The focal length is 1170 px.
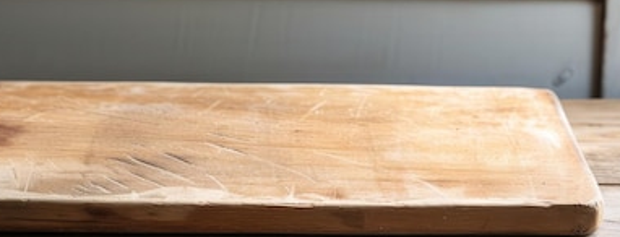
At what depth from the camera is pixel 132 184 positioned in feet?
2.41

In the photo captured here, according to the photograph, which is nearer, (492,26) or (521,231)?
(521,231)

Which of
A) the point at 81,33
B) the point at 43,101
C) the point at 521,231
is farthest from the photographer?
the point at 81,33

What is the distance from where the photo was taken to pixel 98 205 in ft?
2.31

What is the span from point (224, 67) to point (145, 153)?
299mm

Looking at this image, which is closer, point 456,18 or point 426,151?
point 426,151

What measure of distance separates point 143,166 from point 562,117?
1.04 ft

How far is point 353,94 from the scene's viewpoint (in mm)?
929

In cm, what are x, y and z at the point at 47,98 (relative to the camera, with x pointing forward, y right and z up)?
(90, -20, 2)

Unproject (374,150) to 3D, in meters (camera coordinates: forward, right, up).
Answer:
(0.81, 0.04, -0.02)

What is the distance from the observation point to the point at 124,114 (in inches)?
34.6

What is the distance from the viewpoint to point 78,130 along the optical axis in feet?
2.74

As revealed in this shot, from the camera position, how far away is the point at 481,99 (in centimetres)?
92

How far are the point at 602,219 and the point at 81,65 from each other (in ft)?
1.71

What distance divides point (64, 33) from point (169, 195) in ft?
1.28

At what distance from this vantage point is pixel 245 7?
41.7 inches

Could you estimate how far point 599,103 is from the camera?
1054 millimetres

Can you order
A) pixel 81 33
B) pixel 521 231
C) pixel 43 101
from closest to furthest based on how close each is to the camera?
pixel 521 231, pixel 43 101, pixel 81 33

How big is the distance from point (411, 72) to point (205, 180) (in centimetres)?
39

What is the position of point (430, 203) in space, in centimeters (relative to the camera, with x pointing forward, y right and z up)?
(72, 7, -5)

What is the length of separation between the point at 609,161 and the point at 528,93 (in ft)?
0.29

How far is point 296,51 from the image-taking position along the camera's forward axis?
1080 millimetres

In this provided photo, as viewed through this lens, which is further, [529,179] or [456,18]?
[456,18]
